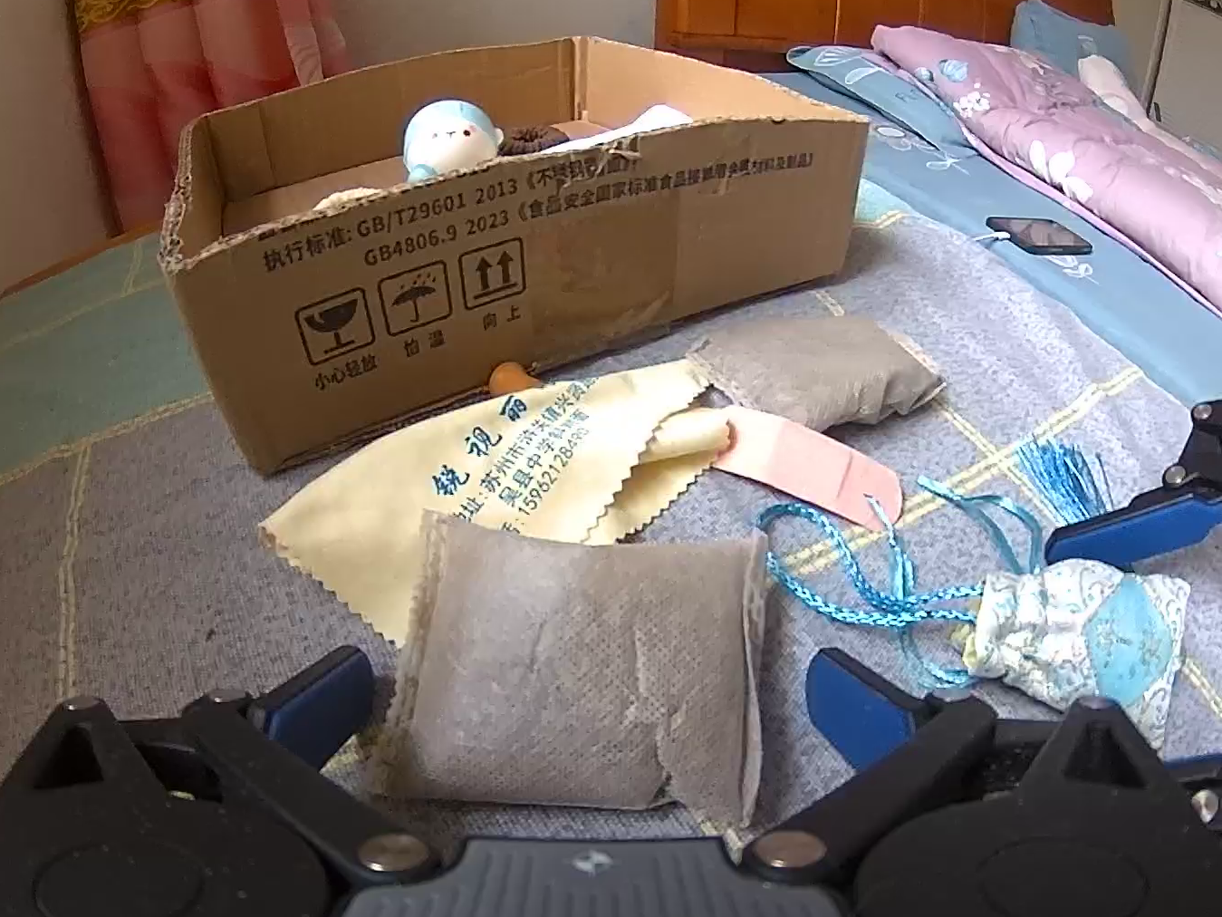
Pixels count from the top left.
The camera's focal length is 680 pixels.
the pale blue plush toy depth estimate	10.7 inches
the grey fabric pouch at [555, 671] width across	2.9 inches
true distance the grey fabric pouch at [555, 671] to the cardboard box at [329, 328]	4.3 inches
